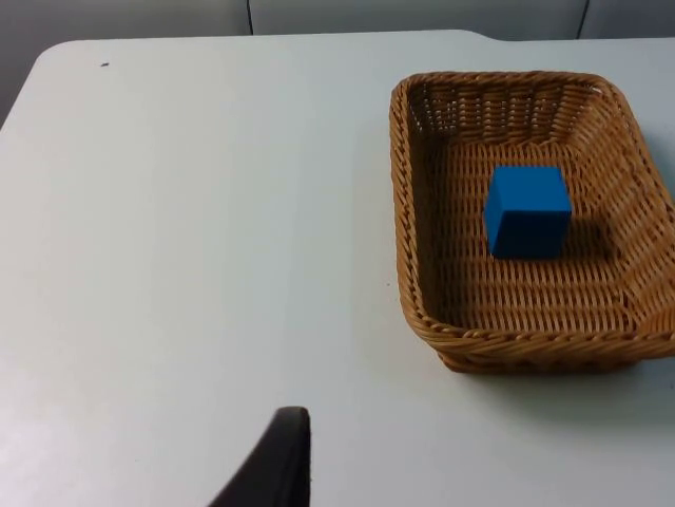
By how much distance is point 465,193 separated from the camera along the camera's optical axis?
1.836ft

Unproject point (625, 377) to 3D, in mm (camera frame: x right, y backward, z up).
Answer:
(195, -448, -77)

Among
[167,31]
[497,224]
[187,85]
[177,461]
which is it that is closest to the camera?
[177,461]

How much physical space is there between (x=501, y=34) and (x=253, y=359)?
55.8 cm

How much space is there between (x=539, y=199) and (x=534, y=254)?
0.155ft

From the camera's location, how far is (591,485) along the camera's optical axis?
39.9 centimetres

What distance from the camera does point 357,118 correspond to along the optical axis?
0.650 metres

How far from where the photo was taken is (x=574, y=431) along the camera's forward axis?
0.422 m

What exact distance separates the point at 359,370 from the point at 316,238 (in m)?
0.133

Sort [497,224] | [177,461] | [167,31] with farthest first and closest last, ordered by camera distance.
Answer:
[167,31] > [497,224] > [177,461]

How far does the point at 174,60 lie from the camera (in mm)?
729

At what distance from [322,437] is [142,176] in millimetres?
312

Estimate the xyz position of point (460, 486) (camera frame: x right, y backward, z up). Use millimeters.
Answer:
(73, -399, -136)

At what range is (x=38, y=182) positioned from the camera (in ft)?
1.958

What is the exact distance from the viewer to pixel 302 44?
74.5 centimetres

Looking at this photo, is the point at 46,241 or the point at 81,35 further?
the point at 81,35

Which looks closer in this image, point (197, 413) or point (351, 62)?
point (197, 413)

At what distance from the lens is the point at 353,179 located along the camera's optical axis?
0.590 meters

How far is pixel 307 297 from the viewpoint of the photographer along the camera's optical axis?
50.0 centimetres

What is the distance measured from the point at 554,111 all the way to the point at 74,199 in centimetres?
43.8

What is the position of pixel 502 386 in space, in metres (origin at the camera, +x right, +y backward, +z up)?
(0.110, -0.445, -0.083)

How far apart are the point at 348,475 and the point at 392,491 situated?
0.095 ft
